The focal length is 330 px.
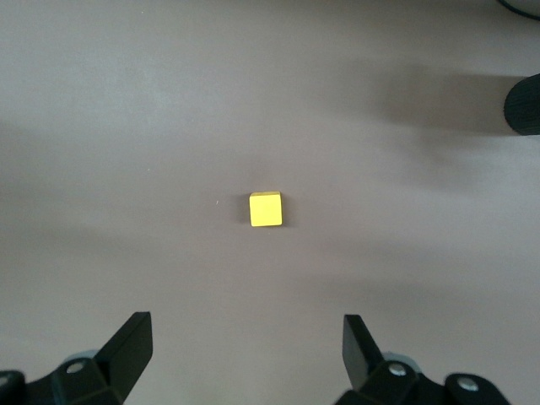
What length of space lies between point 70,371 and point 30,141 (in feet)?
1.984

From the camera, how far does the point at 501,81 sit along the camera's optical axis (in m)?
0.534

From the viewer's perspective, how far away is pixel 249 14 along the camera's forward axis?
528 mm

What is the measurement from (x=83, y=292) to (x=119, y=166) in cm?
24.5

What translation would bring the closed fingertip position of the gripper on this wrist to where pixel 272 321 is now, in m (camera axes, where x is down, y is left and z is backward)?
(0.156, -0.012, -0.435)

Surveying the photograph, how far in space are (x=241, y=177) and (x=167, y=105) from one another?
174 millimetres

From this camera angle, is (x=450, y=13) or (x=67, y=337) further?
(x=67, y=337)

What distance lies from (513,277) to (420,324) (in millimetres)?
184

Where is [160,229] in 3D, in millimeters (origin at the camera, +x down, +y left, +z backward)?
(45, 198, -580)

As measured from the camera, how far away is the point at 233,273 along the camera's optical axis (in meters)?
0.588

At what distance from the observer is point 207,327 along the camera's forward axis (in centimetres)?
60.3

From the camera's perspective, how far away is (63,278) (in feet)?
1.957

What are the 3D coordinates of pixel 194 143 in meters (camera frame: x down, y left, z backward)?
(-0.104, 0.133, -0.558)

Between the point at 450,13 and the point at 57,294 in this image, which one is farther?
the point at 57,294

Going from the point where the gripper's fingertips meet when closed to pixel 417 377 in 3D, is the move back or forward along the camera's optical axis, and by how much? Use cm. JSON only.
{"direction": "back", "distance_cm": 6.2}

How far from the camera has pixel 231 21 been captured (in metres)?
0.530

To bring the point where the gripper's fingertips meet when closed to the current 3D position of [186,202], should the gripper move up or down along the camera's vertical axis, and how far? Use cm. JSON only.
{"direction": "up", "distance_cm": 6.3}

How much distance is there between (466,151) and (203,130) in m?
0.447

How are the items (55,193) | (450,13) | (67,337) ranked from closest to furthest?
1. (450,13)
2. (55,193)
3. (67,337)

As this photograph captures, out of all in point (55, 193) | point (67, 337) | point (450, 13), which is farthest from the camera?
point (67, 337)

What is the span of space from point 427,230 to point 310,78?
332mm

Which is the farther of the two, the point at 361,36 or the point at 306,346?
the point at 306,346

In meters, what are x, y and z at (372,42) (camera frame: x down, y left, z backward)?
(-0.264, -0.164, -0.530)

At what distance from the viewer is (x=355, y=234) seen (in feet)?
1.883

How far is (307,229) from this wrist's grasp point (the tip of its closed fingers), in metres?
0.418

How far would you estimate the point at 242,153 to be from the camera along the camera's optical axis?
559 mm

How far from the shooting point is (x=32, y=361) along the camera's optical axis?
2.037ft
